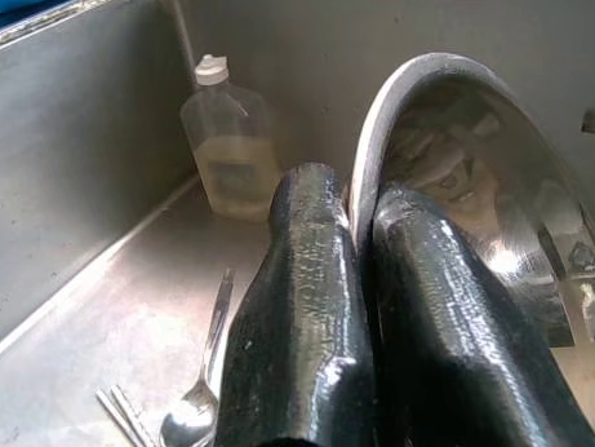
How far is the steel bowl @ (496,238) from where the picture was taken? Roughly 187 millimeters.
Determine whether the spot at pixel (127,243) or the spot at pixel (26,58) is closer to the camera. The spot at pixel (26,58).
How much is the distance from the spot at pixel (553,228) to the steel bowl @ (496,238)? Roughly 22 millimeters.
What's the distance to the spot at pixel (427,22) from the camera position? Roughly 380 millimeters.
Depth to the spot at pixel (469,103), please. Roughly 157 millimeters.
